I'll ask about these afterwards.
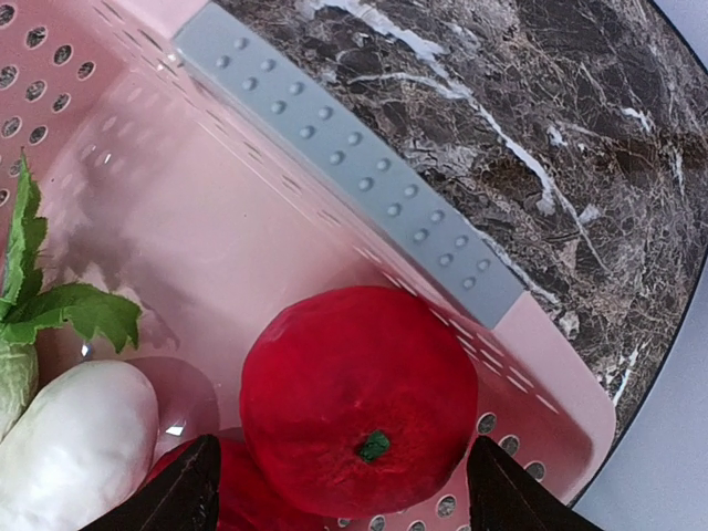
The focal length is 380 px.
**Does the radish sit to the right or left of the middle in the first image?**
left

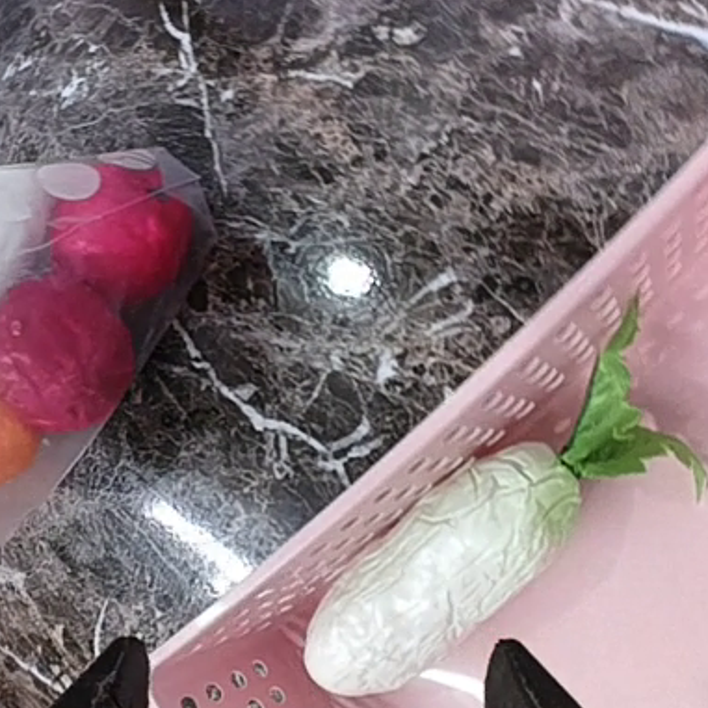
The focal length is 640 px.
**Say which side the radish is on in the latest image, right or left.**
right

